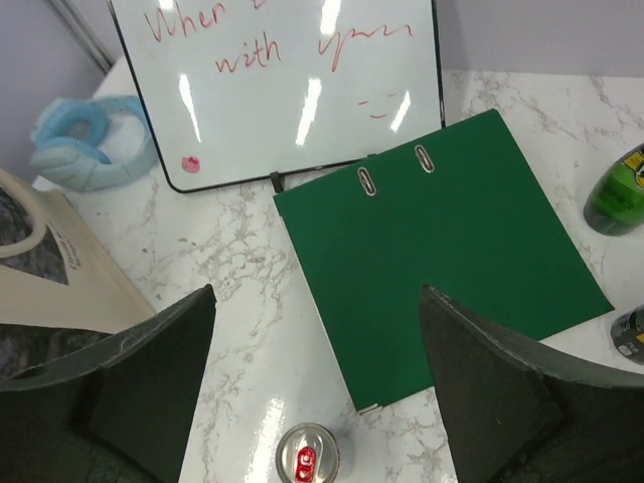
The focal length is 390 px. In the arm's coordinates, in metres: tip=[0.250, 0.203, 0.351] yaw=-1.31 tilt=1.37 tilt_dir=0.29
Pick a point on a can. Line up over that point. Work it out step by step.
Can: pixel (307, 458)
Spot straight below the gripper: (373, 402)
Offset right in the image ≈ -0.049 m
Offset up in the image ≈ -0.054 m
Image right, in the arm's axes = (cos(yaw), sin(yaw)) = (cos(-1.31), sin(-1.31)) = (0.258, -0.966)
Image up, in the arm's axes = (-sin(yaw), cos(yaw)) = (0.966, 0.258)
Move = offset right × image right + offset up × image up = -0.049 × (0.258, -0.966) + (-0.054) × (0.966, 0.258) = (-0.065, 0.033) m
Target = tip + move = (0.250, 0.203) + (-0.065, 0.033) = (0.185, 0.236) m
Distance to move = √((-0.065)² + 0.033²) = 0.073 m
Lined up already (within 0.02 m)? 0.073 ≥ 0.02, so no
